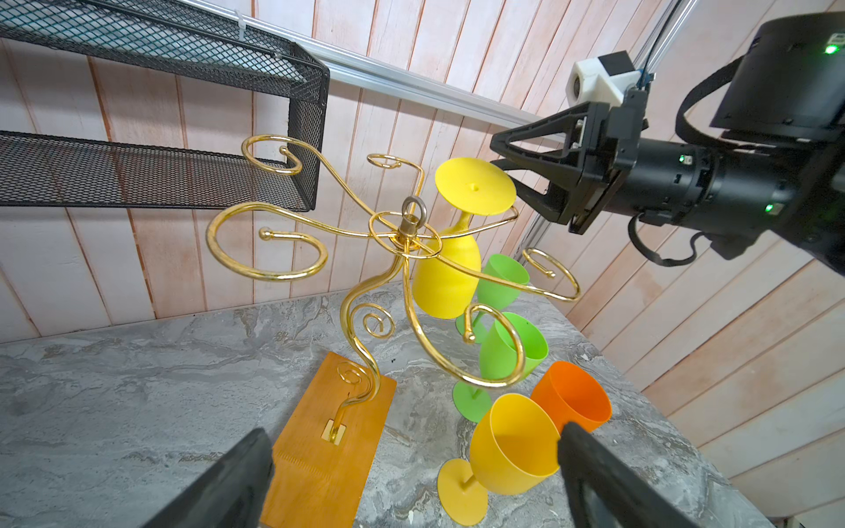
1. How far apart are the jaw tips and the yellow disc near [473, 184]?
The gap from the gripper tips to the yellow disc near [473, 184] is around 7.3 in.
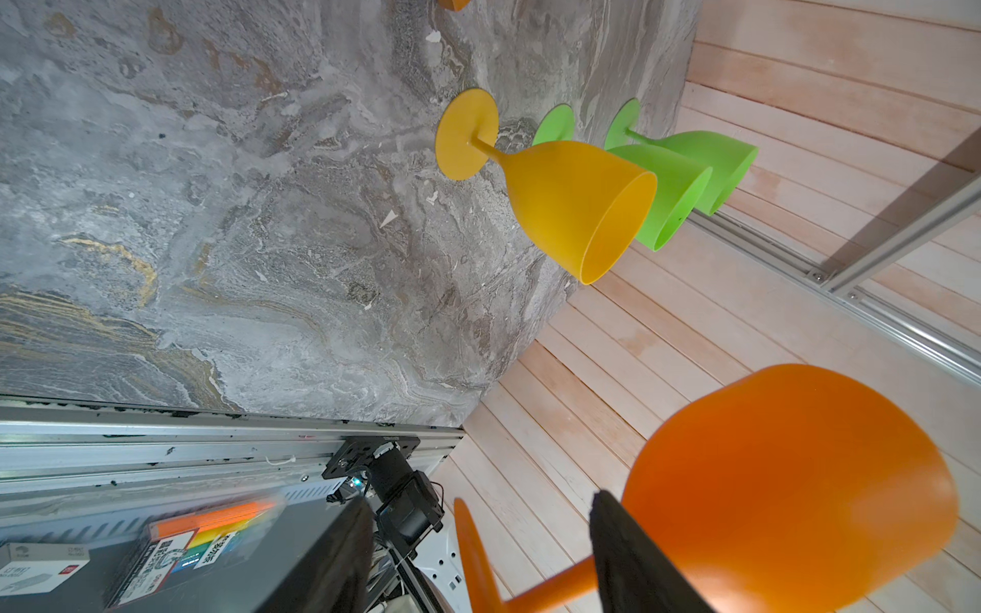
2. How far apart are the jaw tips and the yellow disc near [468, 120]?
The gap from the gripper tips to the yellow disc near [468, 120] is around 11.4 in.
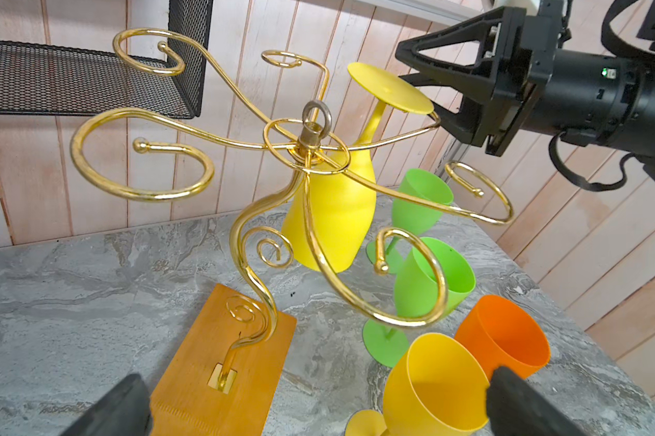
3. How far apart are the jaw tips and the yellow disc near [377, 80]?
The gap from the gripper tips to the yellow disc near [377, 80] is around 8.7 in.
